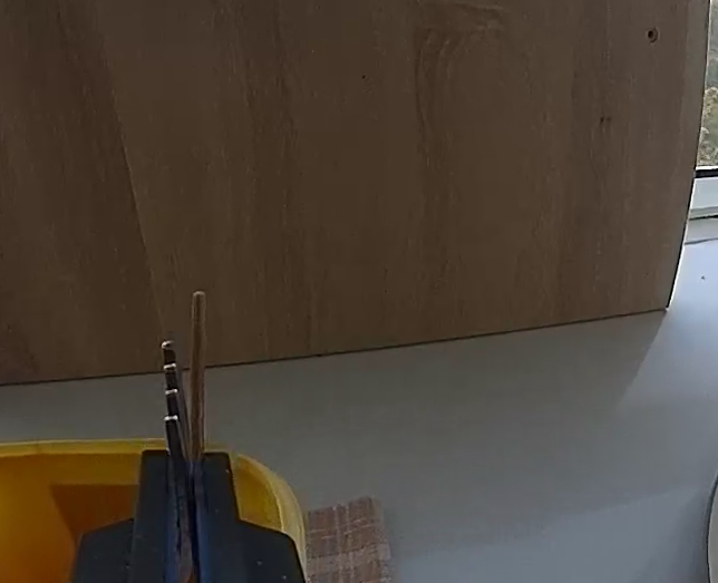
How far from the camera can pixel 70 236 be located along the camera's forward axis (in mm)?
386

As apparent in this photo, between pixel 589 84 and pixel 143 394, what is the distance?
0.351 meters

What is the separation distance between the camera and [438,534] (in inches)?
14.25

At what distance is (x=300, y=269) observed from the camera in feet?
1.402

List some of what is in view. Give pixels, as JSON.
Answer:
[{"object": "metal fork", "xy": [170, 397]}]

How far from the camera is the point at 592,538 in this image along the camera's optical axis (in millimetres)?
357

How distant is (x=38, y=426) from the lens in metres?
0.409

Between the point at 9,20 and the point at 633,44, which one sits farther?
the point at 633,44

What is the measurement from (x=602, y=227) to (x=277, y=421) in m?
0.255

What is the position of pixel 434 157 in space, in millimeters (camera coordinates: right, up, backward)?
(47, 78, -404)

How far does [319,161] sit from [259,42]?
7.7cm

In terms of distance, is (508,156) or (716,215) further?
(716,215)

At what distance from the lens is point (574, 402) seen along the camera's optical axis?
0.436m

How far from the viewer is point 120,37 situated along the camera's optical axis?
1.088 feet

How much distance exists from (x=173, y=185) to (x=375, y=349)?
0.179m

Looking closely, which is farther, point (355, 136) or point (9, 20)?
point (355, 136)

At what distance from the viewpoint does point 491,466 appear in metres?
0.397

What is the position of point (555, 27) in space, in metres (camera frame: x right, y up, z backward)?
(0.123, 0.151, -0.374)
